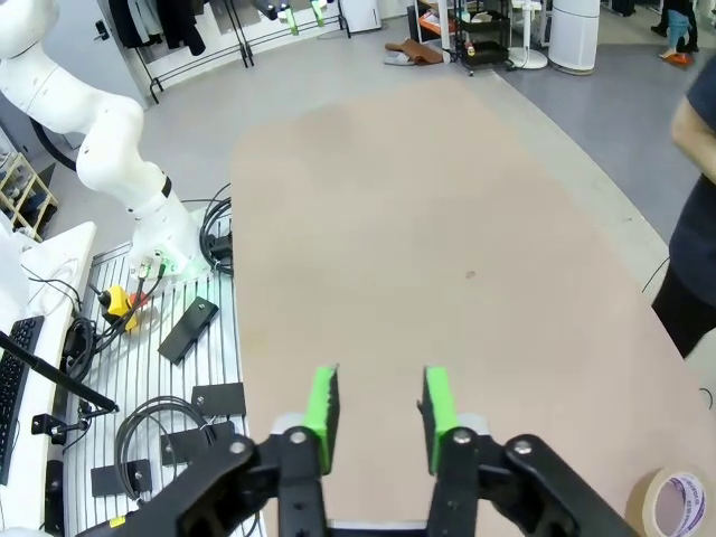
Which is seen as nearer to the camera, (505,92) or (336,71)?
(505,92)

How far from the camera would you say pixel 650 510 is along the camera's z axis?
292 mm

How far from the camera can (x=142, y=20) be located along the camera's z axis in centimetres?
265.9

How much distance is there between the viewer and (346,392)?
0.500 metres

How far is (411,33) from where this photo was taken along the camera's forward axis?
2.974 meters

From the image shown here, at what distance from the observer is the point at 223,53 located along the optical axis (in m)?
3.355

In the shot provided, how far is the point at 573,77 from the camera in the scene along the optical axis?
2.455 m

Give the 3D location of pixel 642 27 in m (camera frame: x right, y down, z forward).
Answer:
(3.334, -2.943, 3.106)

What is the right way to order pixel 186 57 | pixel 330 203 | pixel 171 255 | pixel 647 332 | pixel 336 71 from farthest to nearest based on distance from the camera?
pixel 186 57, pixel 336 71, pixel 171 255, pixel 330 203, pixel 647 332

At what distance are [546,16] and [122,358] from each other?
141.29 inches

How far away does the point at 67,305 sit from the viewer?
806 mm

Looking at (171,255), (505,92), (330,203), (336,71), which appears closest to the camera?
(330,203)

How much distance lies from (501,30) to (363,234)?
2619mm

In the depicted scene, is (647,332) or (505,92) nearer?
(647,332)

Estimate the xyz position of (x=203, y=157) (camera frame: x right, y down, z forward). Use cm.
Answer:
(-106.2, -83.4, 251.5)

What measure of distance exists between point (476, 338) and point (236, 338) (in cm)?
46.5

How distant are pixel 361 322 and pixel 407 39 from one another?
3.252m

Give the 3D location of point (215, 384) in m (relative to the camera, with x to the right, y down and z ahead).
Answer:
(-0.266, 0.197, 0.697)

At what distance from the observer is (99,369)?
75.5 cm

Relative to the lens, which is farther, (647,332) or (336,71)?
(336,71)

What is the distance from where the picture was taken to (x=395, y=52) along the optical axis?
3022 millimetres

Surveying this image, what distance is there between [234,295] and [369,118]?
49.8cm

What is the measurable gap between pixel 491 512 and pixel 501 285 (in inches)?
12.20
